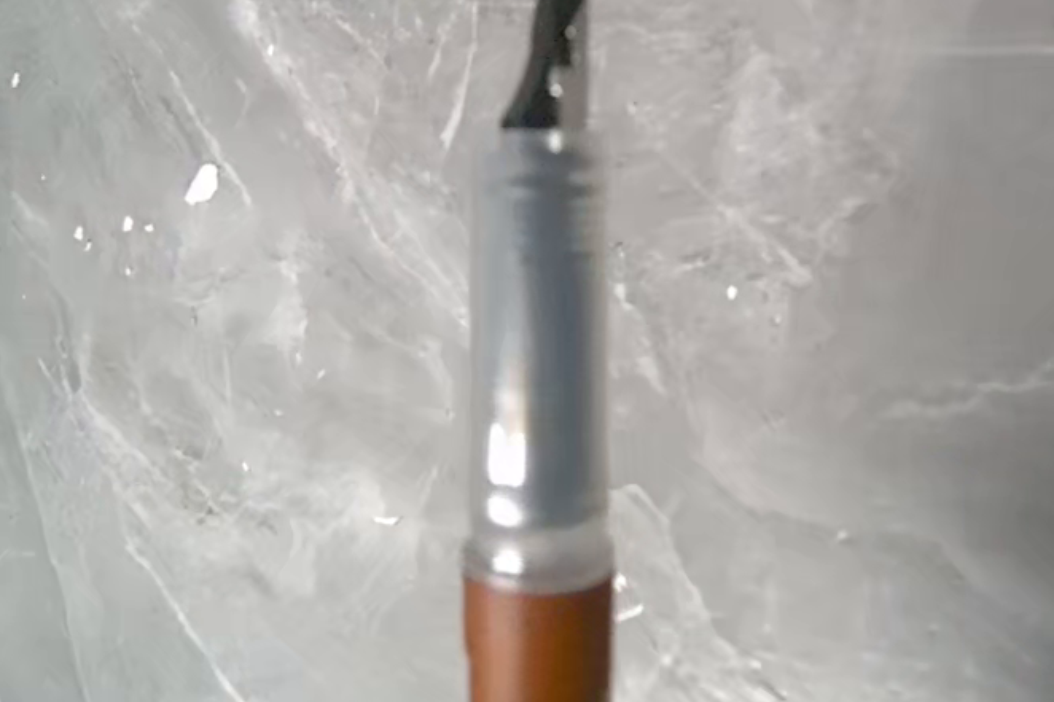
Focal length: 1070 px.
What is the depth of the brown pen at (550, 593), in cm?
7.4
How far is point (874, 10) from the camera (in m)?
0.157
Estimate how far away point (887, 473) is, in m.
0.149
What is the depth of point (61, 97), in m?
0.324
